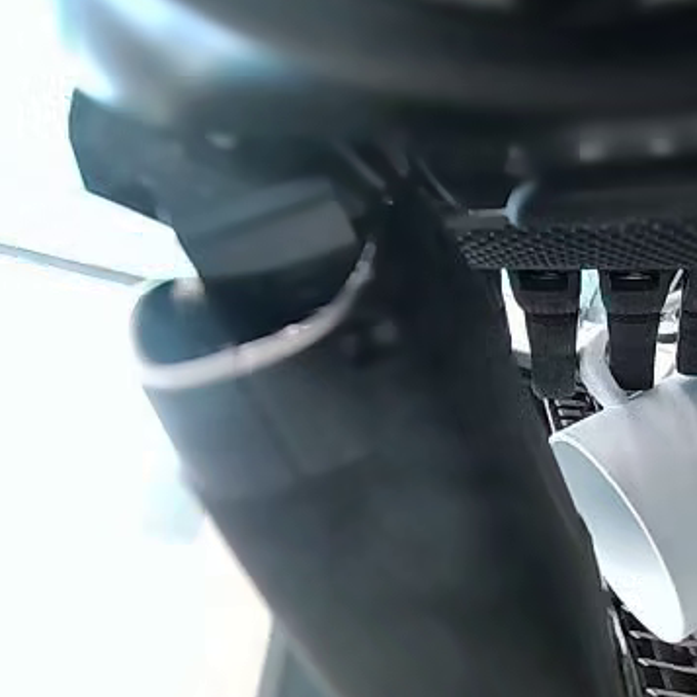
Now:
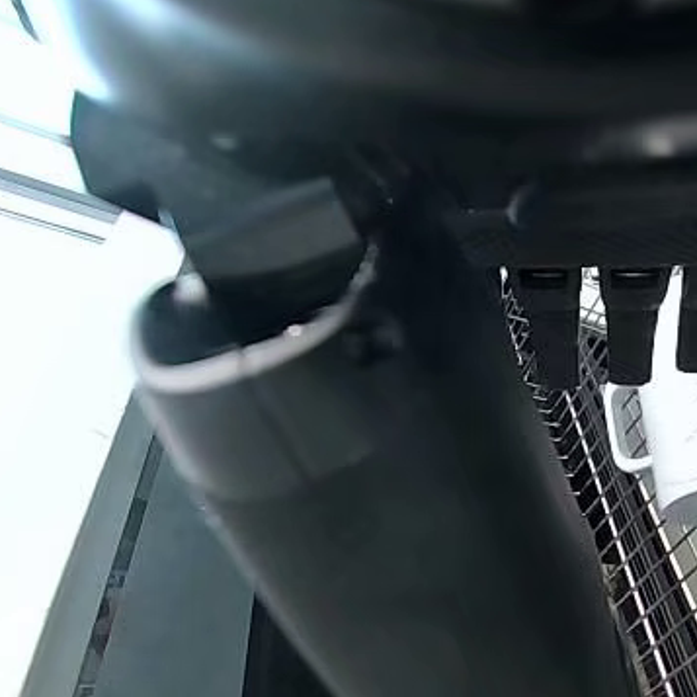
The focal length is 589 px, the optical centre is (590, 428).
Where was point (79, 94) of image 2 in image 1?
on the gripper
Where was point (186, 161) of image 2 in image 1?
on the gripper
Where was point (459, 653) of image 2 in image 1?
on the gripper
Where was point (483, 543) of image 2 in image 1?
on the gripper
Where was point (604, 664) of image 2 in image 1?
on the gripper
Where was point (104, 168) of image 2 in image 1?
on the gripper
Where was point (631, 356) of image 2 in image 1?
on the gripper
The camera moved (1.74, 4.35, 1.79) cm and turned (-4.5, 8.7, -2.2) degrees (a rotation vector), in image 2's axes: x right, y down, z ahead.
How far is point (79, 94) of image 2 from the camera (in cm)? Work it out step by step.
Match in image 1: it moves with the camera, so can't triangulate
Depth by eye: about 4.8 cm
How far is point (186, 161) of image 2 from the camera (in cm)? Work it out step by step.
Match in image 1: it moves with the camera, so can't triangulate
Depth by eye: about 4.8 cm
